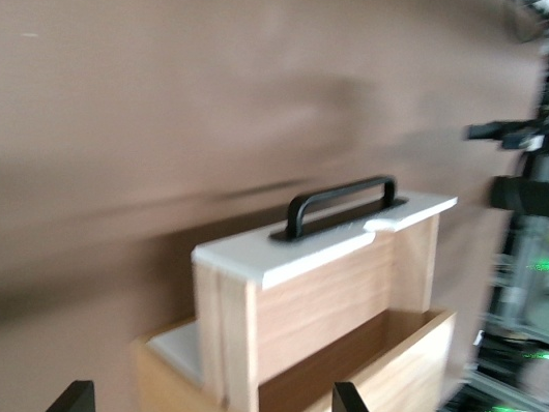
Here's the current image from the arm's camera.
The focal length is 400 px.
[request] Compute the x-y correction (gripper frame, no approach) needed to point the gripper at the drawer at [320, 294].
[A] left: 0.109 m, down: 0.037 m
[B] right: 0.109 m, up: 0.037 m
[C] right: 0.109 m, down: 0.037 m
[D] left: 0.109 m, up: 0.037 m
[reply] C
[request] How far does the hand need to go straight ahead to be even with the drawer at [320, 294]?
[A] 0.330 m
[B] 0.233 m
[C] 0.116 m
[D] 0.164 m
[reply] A
